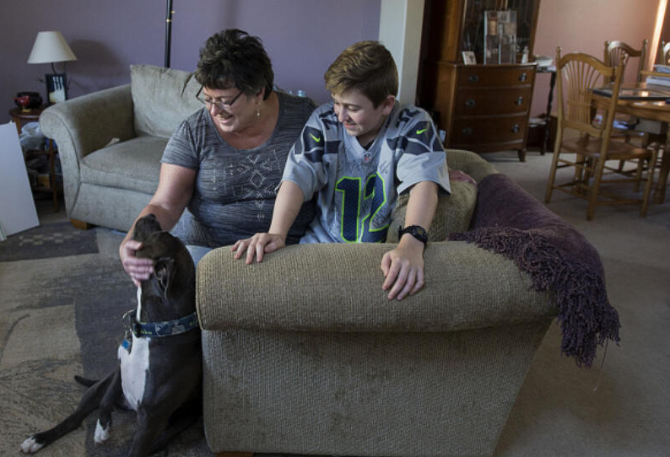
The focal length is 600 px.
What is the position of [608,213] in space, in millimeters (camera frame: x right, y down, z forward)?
(1594, -95, 3734)

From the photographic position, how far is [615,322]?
134cm

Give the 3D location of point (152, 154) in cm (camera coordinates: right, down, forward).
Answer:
(-91, -37, 289)

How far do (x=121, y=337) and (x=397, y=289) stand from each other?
4.06 ft

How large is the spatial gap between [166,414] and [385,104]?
3.01 feet

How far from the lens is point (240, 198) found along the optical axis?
1.72 m

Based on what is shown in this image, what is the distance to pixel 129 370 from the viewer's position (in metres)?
1.43

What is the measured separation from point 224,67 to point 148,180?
1.40 meters

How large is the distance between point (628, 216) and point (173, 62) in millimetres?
3003

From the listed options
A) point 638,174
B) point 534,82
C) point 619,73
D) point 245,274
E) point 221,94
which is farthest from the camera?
point 534,82

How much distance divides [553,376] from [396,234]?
95cm

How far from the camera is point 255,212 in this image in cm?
173

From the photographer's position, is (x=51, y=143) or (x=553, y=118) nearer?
(x=51, y=143)

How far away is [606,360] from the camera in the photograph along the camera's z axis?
2241 mm

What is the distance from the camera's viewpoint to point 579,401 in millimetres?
1983

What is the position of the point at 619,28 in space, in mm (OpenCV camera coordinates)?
(2508, -1792, 5564)

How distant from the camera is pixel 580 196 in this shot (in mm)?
3922

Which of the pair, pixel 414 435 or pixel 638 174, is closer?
pixel 414 435

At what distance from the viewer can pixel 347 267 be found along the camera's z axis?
125 cm

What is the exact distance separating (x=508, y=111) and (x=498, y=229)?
3499 mm

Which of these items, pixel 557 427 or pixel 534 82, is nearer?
pixel 557 427

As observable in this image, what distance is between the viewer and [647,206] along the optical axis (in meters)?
3.76

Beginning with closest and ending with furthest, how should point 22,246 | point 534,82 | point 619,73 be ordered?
point 22,246 → point 619,73 → point 534,82
